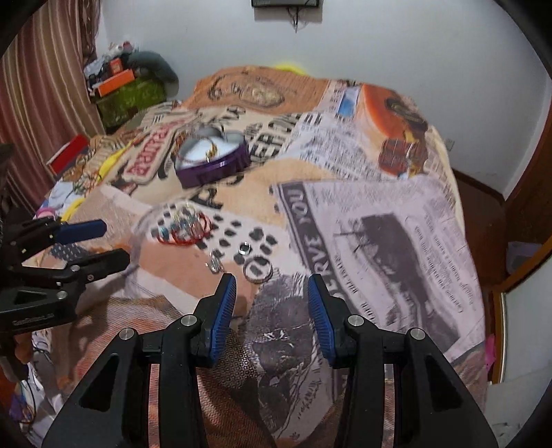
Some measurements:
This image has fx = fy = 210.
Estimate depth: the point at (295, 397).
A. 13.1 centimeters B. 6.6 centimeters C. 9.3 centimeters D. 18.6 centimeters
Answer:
C. 9.3 centimeters
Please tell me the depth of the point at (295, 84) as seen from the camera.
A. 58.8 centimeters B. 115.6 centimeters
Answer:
A. 58.8 centimeters
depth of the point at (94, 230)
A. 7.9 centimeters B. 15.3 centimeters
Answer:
B. 15.3 centimeters
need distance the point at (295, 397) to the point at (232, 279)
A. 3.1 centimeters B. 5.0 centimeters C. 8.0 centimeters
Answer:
C. 8.0 centimeters
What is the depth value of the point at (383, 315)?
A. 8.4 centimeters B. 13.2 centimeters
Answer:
B. 13.2 centimeters
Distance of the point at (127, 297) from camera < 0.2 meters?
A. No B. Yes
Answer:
B. Yes
